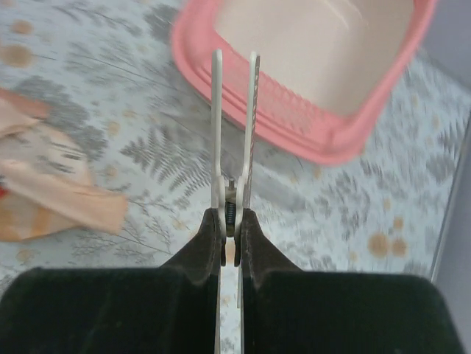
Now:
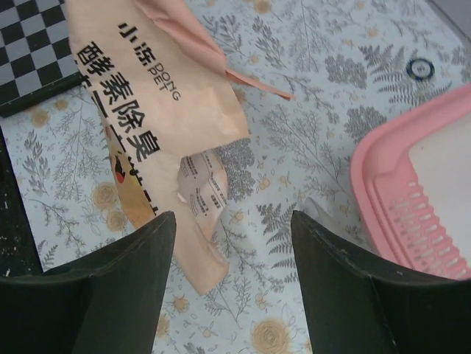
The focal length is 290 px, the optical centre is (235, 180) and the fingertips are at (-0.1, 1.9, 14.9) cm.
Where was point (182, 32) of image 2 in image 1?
out of view
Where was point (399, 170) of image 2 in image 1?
[215, 47]
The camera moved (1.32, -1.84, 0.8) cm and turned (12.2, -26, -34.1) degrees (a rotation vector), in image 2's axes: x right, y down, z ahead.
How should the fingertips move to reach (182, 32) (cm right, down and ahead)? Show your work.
Same point in image 1: out of view, so can't triangulate
Estimated depth ~ 20.3 cm
Right of the camera = (x - centre x) * depth / focal length = (182 - 235) * 20.3 / 290 = -3.7 cm
Down from the camera = (y - centre y) * depth / focal length = (32 - 180) * 20.3 / 290 = -10.4 cm
Offset = (right, down, depth) - fingertips = (-3.7, -10.4, 20.3) - (-0.1, 1.9, 14.9) = (-3.6, -12.3, 5.4) cm
Would closing now pinch that exact spot? no
